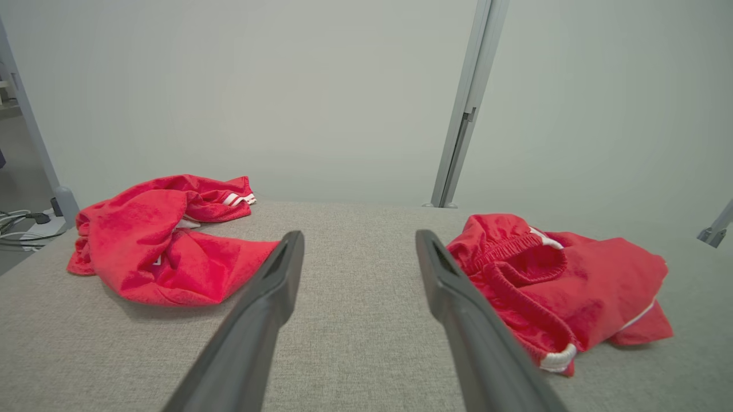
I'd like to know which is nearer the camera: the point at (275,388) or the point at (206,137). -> the point at (275,388)
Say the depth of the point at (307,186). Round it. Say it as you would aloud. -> seventy-two centimetres
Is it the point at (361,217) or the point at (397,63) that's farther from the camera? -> the point at (397,63)
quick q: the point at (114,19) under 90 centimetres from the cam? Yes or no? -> yes
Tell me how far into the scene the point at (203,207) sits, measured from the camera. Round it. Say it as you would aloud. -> thirty-four centimetres
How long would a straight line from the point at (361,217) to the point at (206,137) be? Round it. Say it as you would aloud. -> forty-six centimetres
